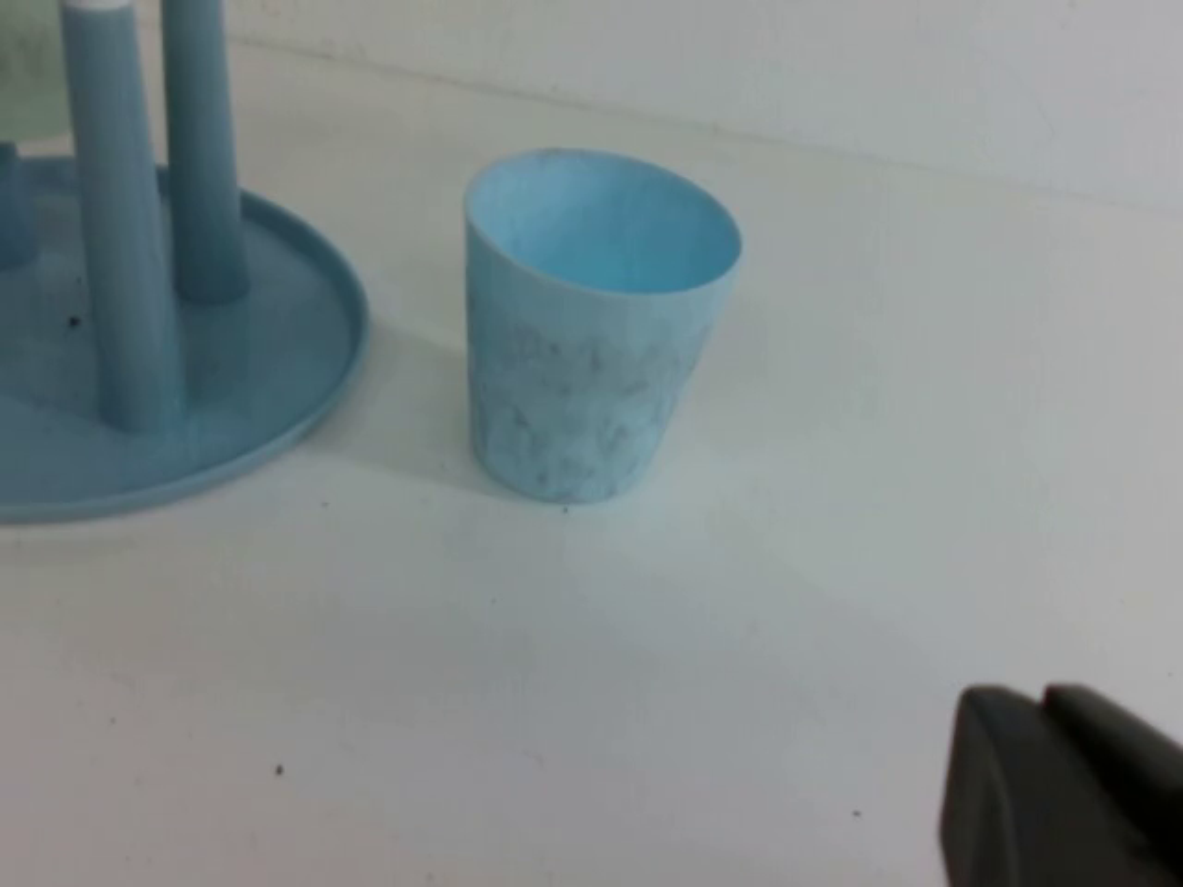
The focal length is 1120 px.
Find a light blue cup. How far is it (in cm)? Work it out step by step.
Pixel: (601, 257)
Edge pixels: (603, 154), (603, 498)
Size in the image = 498 − 154 = 344 px
True size ≈ 10.4 cm
Depth = focal length × true size / size in the image = 1120 × 10.4 / 344 = 33.9 cm
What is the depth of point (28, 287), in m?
0.38
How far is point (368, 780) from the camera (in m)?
0.27
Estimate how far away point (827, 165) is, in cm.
57.2
